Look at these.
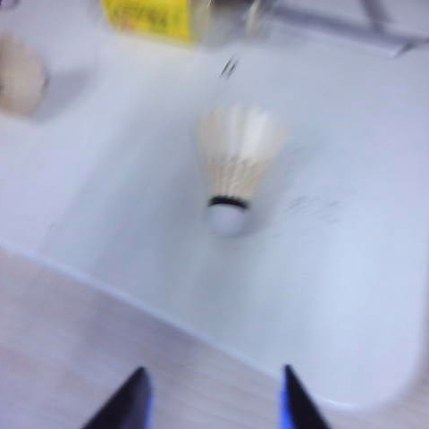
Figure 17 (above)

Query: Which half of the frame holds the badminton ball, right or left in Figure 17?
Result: left
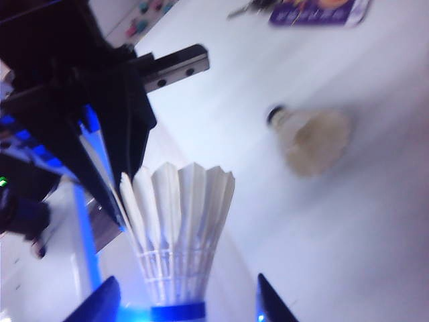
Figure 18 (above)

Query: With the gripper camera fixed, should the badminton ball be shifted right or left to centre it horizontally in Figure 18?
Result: left
